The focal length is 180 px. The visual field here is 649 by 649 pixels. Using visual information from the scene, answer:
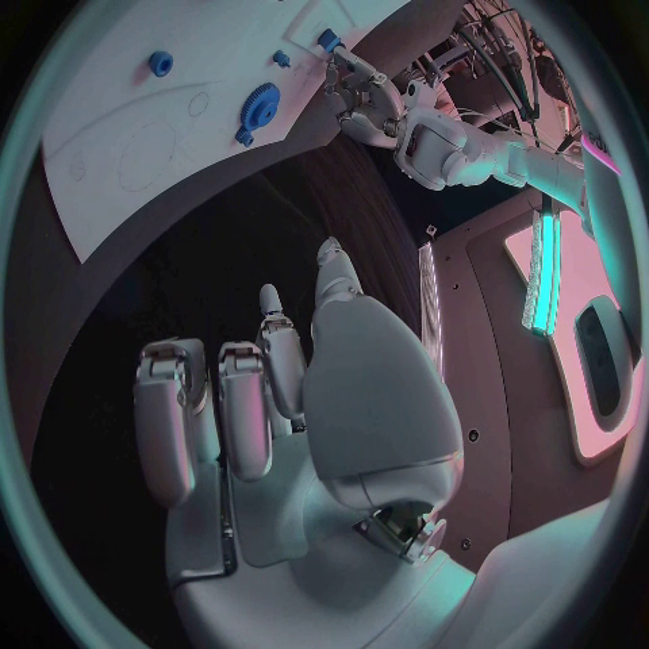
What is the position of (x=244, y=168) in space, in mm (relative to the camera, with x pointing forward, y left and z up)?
(295, 152, 249)

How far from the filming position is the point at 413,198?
244.7 cm

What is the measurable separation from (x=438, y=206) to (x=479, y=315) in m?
1.746

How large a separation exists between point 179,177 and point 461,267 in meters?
2.642

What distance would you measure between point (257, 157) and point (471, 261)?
2.500 meters

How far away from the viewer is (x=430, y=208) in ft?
7.919

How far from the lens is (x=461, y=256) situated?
6.370 feet

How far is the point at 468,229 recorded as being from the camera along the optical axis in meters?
2.043

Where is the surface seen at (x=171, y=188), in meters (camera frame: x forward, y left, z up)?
(0.158, 0.187, 0.136)

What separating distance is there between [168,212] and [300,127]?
0.333m

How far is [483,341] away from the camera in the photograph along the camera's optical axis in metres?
1.238

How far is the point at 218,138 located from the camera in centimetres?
16.2

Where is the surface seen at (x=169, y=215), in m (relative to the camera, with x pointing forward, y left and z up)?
(0.192, 0.218, 0.126)

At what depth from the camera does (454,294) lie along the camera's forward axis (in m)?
1.767

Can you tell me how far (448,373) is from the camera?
4.558 feet

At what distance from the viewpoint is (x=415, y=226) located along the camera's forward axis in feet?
8.846

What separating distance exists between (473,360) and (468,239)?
1572 mm
